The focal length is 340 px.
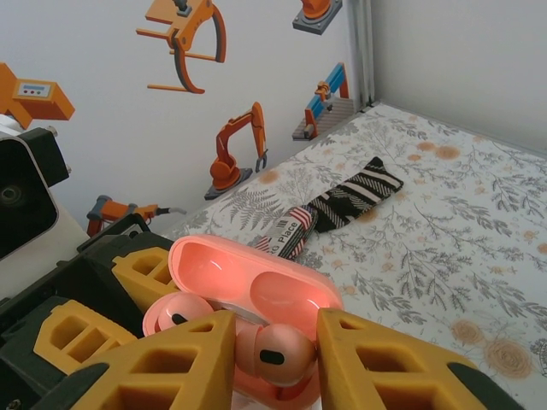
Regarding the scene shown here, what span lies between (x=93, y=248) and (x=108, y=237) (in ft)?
0.033

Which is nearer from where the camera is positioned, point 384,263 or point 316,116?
point 384,263

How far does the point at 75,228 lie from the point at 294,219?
381 millimetres

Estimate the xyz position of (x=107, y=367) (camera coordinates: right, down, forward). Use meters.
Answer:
(-0.032, 0.031, 0.063)

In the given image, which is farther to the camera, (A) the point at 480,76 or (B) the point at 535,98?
(A) the point at 480,76

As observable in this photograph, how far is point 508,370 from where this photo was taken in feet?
1.115

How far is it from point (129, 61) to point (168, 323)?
0.548m

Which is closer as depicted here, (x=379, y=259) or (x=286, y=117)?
(x=379, y=259)

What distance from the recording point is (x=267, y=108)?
0.716 m

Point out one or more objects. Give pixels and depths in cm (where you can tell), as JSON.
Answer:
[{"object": "lid", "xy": [256, 282], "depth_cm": 10.2}, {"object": "seated earbud", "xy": [175, 320]}]

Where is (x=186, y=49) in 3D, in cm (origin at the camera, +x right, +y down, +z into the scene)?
(-15.0, -26.4, 57.4)

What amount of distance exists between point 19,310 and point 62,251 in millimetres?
33

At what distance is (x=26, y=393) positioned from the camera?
12.4 centimetres

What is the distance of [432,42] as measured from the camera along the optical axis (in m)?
0.664

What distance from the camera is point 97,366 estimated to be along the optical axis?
63mm

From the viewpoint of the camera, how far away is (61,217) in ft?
0.501

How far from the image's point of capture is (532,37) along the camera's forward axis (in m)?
0.517

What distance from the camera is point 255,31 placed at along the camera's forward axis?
623 millimetres
